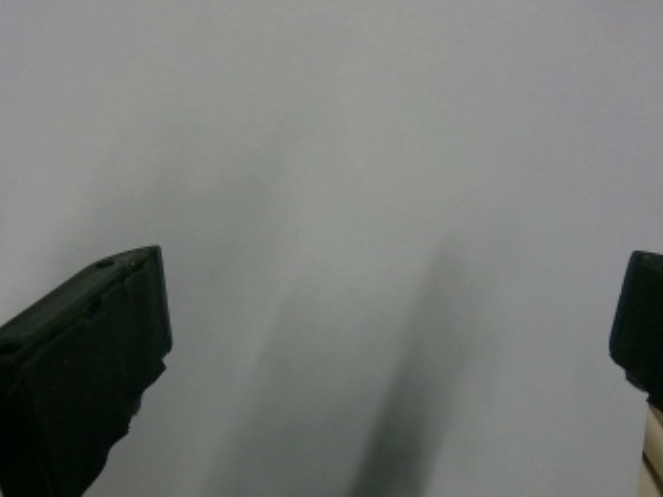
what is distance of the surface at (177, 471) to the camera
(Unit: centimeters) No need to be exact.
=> 12 cm
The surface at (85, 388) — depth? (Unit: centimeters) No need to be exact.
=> 7 cm
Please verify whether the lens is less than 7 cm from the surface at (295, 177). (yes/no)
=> no
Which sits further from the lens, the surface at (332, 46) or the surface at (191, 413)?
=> the surface at (332, 46)
